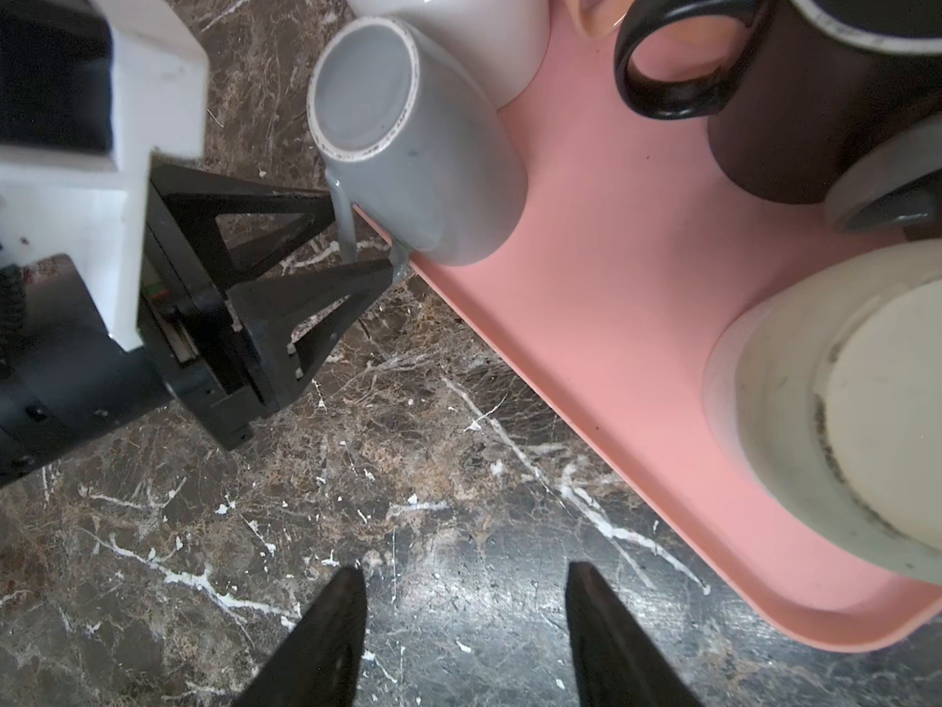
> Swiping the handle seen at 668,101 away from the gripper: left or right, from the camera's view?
Right
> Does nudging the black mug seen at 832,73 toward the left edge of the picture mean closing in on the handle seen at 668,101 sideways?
Yes
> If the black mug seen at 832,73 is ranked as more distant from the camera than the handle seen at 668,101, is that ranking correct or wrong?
Wrong
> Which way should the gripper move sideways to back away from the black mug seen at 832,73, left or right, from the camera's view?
Left
